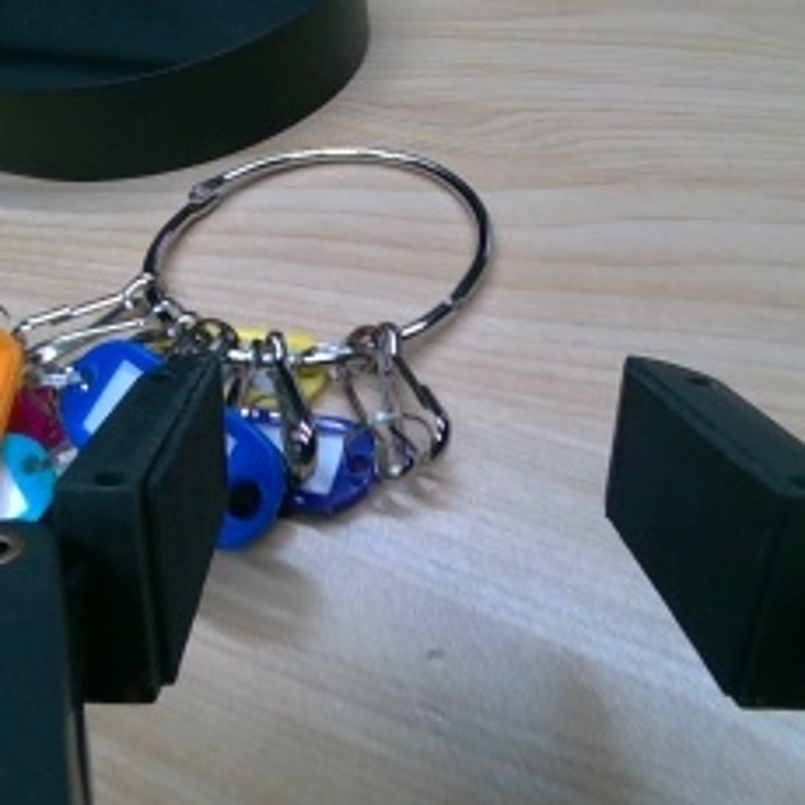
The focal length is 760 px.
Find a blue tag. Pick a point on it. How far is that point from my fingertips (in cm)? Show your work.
Where the fingertips would meet: at (416, 429), depth ≈ 11.2 cm
Blue tag: at (113, 365), depth ≈ 13.6 cm
Ahead = object depth − fingertip depth = 13.6 − 11.2 = 2.4 cm
Right of the fingertips ≈ -5.2 cm
Down from the fingertips ≈ -1.0 cm
Total distance = √(ahead² + right² + down²) = √(2.4² + (-5.2)² + (-1.0)²) = 5.8 cm
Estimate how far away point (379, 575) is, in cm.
13.7
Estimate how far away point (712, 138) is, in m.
0.209
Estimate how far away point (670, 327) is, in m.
0.167
